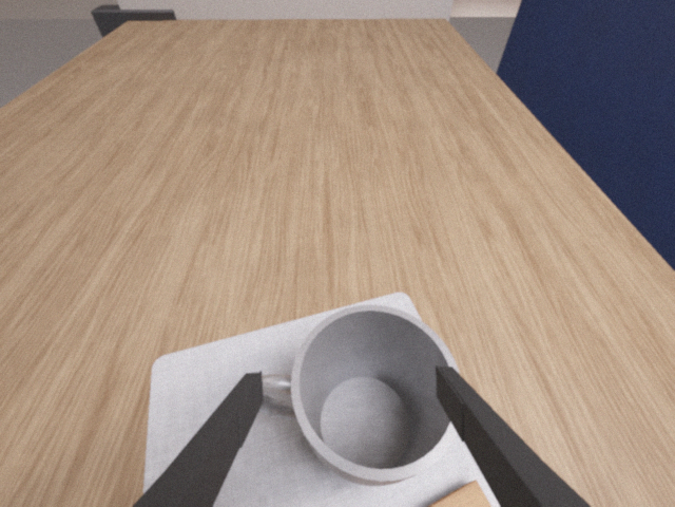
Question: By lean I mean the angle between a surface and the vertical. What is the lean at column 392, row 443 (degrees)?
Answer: 90

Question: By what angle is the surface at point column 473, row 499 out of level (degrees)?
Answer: 0

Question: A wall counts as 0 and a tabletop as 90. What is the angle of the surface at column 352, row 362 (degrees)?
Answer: 7

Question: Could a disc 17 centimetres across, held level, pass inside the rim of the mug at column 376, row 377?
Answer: nope

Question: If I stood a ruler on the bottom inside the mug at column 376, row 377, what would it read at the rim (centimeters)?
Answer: 9

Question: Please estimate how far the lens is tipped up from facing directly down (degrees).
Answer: 41

